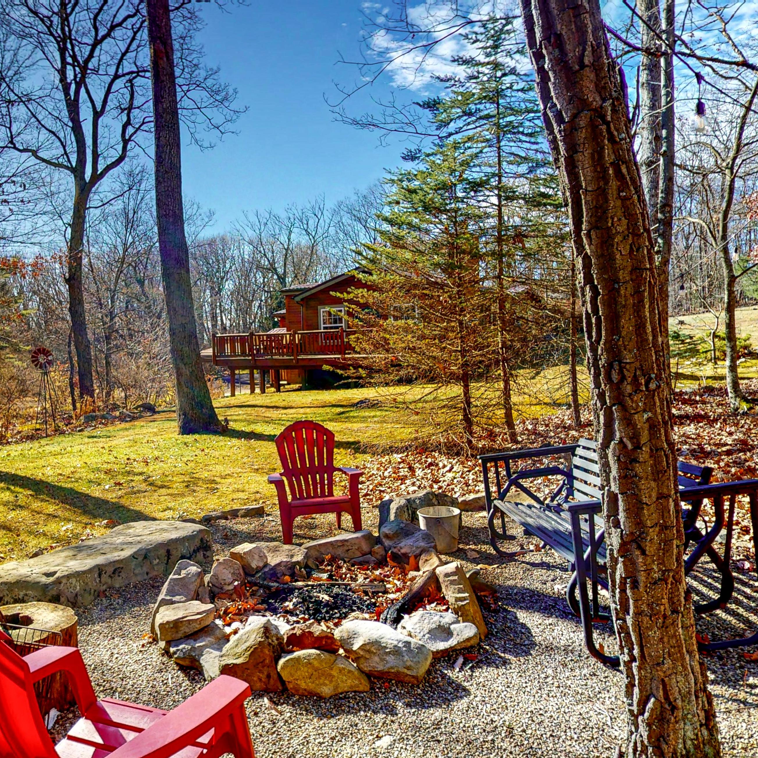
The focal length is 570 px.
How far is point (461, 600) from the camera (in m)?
2.988
